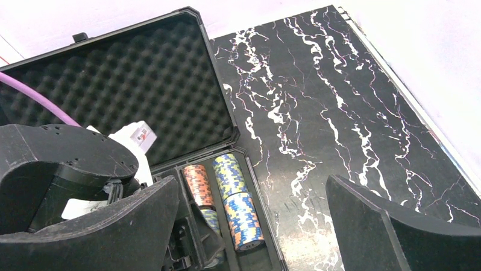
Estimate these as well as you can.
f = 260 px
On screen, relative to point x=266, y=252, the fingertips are higher.
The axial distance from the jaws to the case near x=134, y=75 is 10.1 inches.
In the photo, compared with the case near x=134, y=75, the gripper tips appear lower.
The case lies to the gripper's left.
